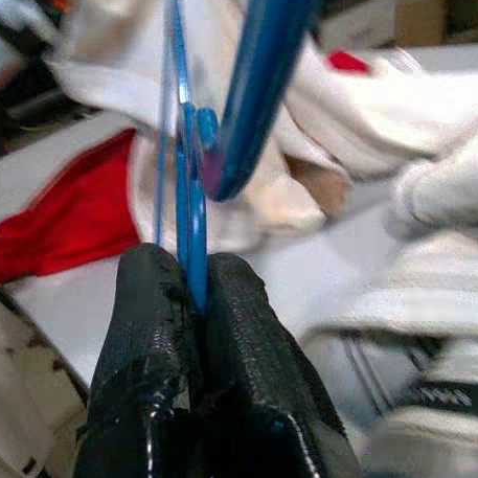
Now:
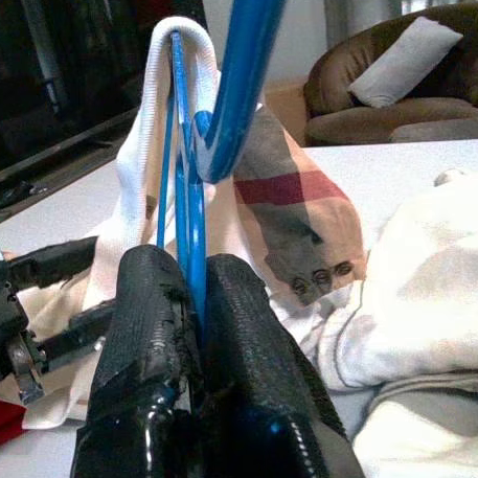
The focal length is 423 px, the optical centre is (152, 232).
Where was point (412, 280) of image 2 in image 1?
out of view
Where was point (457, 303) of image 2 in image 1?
out of view
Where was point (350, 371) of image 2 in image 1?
[421, 203]
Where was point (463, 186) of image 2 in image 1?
out of view
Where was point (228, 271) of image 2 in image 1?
on the gripper
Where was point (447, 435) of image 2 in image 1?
out of view
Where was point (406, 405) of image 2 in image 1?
[469, 226]
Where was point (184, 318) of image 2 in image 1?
on the gripper
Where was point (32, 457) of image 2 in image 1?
hidden
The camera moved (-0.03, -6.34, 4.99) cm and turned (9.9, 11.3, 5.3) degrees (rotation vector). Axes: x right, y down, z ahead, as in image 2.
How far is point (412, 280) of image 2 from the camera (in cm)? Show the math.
Match in image 1: out of view, so can't triangulate
Estimated depth ≈ 29.1 cm
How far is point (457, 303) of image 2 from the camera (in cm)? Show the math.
Match in image 1: out of view, so can't triangulate
Estimated depth ≈ 22.2 cm
